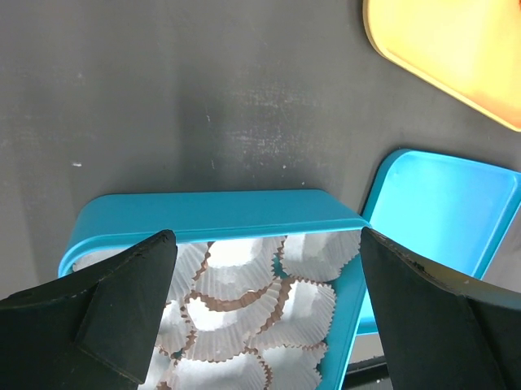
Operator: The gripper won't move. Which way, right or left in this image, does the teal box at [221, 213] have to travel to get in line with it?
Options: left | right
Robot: right
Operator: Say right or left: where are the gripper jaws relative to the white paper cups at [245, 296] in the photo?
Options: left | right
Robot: right
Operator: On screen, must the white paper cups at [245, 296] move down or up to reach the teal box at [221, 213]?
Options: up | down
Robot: up
